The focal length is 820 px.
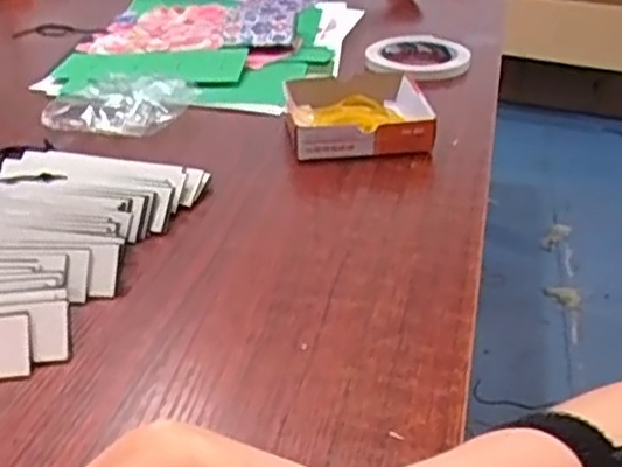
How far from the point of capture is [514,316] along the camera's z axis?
1812 mm

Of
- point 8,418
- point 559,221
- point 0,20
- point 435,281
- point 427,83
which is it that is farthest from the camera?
point 559,221

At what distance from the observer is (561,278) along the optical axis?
198.1cm

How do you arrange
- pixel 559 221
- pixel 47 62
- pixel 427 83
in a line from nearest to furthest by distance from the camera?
1. pixel 427 83
2. pixel 47 62
3. pixel 559 221

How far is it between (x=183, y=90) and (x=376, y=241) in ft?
0.941

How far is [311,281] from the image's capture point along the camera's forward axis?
492mm

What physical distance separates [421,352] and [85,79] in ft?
1.551

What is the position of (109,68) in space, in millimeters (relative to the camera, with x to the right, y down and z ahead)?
(-191, -156, 779)

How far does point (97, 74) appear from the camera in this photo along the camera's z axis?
773 millimetres

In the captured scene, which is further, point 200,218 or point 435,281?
point 200,218

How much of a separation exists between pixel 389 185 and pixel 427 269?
4.64 inches

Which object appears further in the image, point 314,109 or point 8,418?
point 314,109

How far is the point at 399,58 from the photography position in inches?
33.46

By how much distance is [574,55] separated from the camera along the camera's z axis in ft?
8.625

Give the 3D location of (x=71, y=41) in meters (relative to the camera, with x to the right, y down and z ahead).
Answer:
(-0.262, -0.210, 0.903)

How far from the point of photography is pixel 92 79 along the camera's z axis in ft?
2.502

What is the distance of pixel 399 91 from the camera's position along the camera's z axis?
0.708 metres

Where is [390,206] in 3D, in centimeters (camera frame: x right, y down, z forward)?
(5.6, -1.9, 57.7)

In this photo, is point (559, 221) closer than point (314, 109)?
No

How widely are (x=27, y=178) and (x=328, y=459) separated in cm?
30.7

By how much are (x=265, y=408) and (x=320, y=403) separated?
2.7 centimetres

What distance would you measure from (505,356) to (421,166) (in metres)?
1.152

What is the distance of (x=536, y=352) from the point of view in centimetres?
175.5
